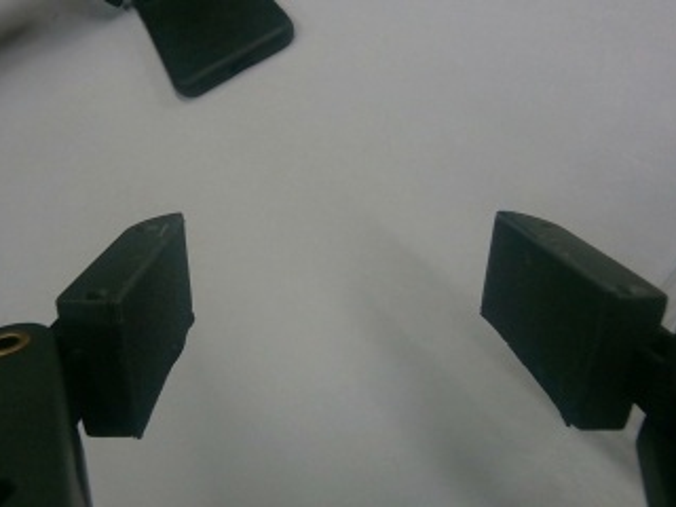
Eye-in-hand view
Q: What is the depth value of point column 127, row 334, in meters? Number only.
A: 0.071
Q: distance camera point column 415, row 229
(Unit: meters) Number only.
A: 0.184
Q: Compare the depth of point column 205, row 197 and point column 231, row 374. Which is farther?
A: point column 205, row 197
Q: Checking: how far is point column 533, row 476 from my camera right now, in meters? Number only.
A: 0.136
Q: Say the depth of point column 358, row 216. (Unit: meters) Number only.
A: 0.193
